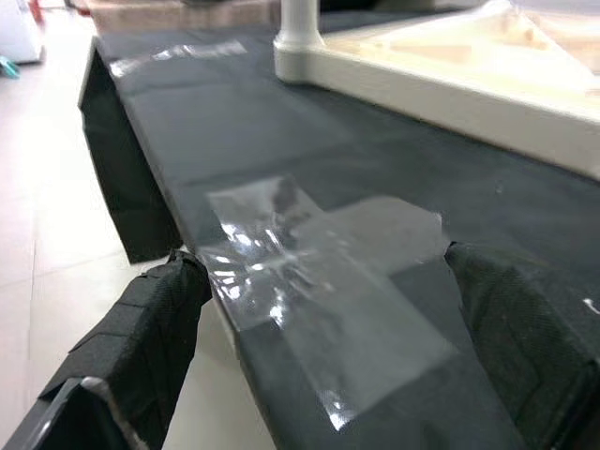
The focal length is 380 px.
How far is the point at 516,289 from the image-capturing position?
0.248 ft

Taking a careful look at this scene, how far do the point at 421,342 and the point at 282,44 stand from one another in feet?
1.203

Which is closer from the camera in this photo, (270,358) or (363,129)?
(270,358)

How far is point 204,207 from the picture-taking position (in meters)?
0.217

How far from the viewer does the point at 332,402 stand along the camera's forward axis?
0.411ft

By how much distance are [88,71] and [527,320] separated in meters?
0.754

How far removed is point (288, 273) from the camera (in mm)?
173

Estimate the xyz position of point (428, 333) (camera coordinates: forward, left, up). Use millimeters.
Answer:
(147, -48, -42)

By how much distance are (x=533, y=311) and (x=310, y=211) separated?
0.150 metres

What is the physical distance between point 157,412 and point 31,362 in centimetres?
107.5

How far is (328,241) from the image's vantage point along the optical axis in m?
0.191

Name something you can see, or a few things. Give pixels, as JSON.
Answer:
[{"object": "clear plastic bag", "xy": [319, 272]}]

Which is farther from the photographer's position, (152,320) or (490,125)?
(490,125)

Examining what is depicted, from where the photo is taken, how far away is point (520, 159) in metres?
0.269

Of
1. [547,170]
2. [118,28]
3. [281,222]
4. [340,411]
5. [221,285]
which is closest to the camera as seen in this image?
[340,411]

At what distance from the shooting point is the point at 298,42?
40.7 centimetres

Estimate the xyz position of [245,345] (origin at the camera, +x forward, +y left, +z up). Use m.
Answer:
(0.146, 0.023, -0.046)

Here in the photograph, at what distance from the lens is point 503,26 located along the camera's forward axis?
1.712ft
